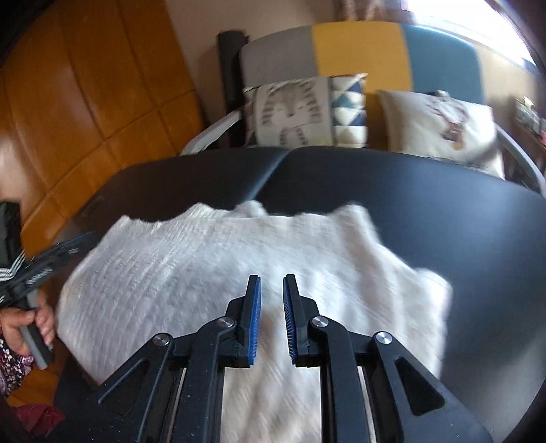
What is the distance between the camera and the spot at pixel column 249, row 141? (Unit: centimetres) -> Somewhere near 84.5 cm.
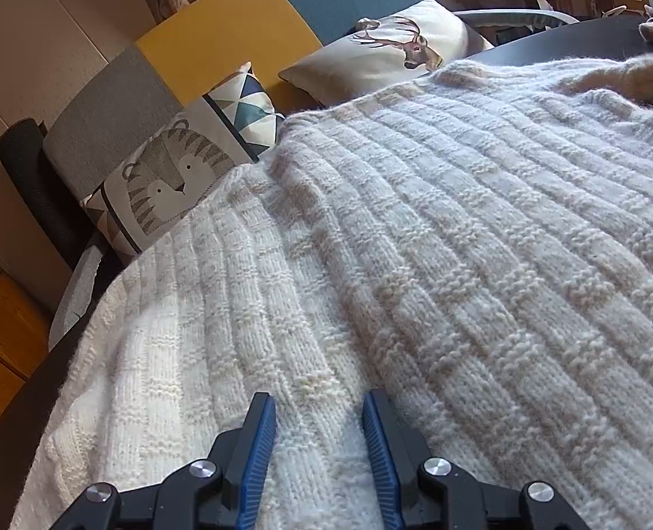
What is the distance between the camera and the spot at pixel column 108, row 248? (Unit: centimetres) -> Somewhere near 75.0 cm.
